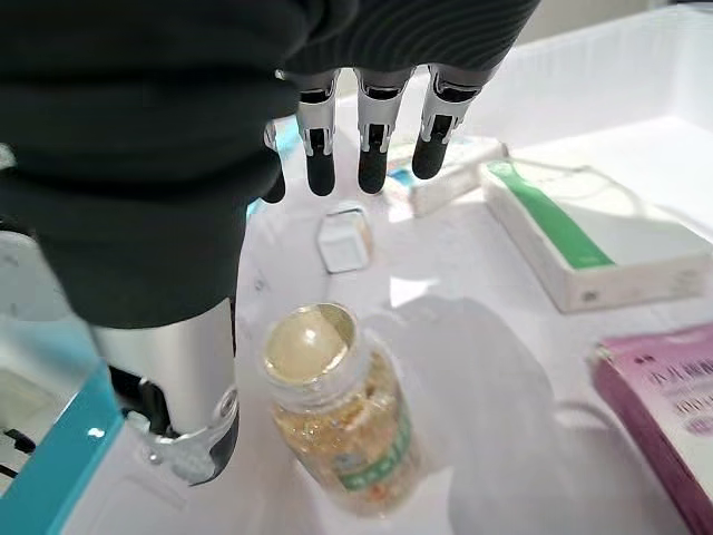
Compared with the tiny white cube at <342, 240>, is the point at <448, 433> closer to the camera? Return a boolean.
True
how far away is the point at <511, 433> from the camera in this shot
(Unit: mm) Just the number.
183
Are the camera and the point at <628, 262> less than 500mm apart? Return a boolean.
True
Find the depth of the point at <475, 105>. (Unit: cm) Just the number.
37.5
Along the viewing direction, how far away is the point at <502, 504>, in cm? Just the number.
16.1
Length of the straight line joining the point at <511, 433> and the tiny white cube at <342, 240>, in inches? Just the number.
8.2
